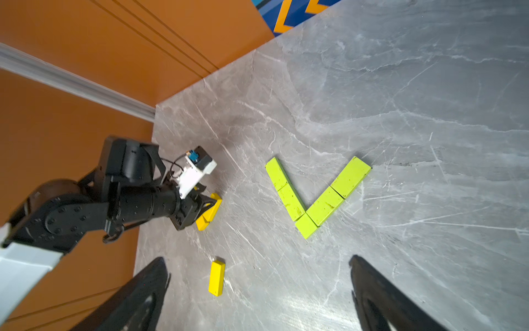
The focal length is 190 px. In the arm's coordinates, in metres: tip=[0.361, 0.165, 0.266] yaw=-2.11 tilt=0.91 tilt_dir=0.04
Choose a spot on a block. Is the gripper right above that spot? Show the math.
Block: pixel (357, 169)
Where the gripper would land: (351, 232)
Gap right in the image ≈ 0.021 m
Gap up in the image ≈ 0.090 m
Image right, in the arm's axes = (cos(yaw), sin(yaw)) = (cos(-2.11), sin(-2.11)) = (-0.513, -0.858)
Image up, in the arm's axes = (-sin(yaw), cos(yaw)) = (0.858, -0.513)
Move = gap right × image right + gap up × image up = 0.021 × (-0.513, -0.858) + 0.090 × (0.858, -0.513) = (0.066, -0.064) m
New position = tip + move = (0.361, 0.165) + (0.066, -0.064) = (0.427, 0.101) m
Length of the move = √(0.066² + (-0.064)²) = 0.092 m
Lined up (within 0.02 m)? 0.092 ≥ 0.02, so no
